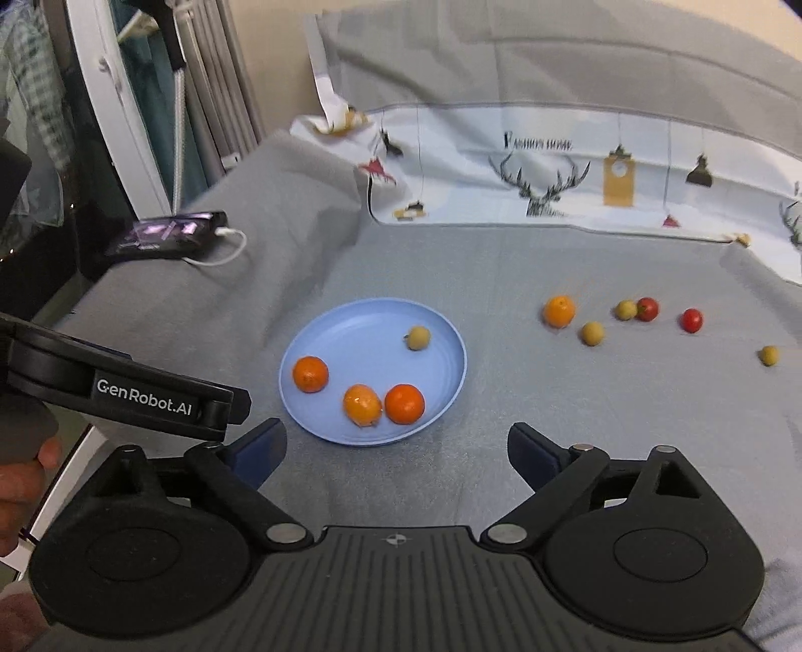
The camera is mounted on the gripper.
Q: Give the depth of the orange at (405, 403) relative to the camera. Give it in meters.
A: Seen from the camera, the orange at (405, 403) lies at a depth of 0.341 m.
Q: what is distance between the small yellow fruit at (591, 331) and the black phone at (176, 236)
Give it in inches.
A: Measured point to point, the small yellow fruit at (591, 331) and the black phone at (176, 236) are 18.9 in apart.
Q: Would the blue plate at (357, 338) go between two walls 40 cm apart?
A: yes
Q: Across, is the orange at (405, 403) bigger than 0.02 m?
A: yes
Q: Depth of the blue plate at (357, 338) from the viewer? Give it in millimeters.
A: The range from the camera to the blue plate at (357, 338) is 435 mm.
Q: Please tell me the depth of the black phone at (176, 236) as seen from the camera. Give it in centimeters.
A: The distance from the camera to the black phone at (176, 236) is 35.7 cm.
